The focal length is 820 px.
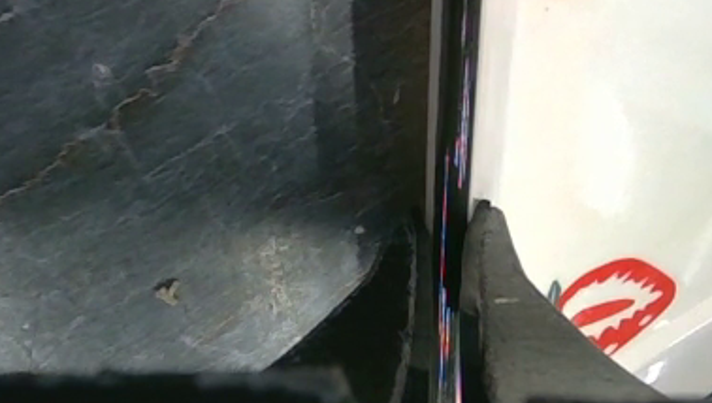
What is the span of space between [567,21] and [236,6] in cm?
6.2

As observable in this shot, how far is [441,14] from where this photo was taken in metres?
0.122

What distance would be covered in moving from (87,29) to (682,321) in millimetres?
207

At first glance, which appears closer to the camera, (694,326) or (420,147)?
(420,147)

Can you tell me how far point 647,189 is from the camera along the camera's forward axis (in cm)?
18.8

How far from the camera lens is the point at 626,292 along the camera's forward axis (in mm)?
214

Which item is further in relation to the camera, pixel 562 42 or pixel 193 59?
pixel 562 42

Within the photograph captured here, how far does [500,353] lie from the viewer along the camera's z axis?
0.273 feet

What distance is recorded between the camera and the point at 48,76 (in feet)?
0.329

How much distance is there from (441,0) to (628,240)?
4.04 inches

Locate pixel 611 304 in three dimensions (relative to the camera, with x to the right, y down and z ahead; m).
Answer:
(0.068, 0.027, 0.213)

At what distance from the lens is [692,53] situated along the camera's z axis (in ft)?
0.541

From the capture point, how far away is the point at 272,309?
14.7 cm

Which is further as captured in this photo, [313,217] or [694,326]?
[694,326]

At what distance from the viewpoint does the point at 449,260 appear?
114 millimetres

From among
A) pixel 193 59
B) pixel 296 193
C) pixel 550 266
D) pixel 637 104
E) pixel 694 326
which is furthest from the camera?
pixel 694 326

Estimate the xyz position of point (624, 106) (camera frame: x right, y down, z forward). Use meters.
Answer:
(0.056, -0.020, 0.164)

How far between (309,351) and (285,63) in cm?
4.5

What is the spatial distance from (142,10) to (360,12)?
0.031m

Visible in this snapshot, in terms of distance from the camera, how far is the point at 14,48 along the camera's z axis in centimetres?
9.6

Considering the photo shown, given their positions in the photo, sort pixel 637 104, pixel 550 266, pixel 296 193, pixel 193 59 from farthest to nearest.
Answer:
pixel 550 266, pixel 637 104, pixel 296 193, pixel 193 59

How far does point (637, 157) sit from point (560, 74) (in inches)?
1.67

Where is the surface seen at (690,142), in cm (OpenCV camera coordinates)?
(8.0, -1.4, 18.6)
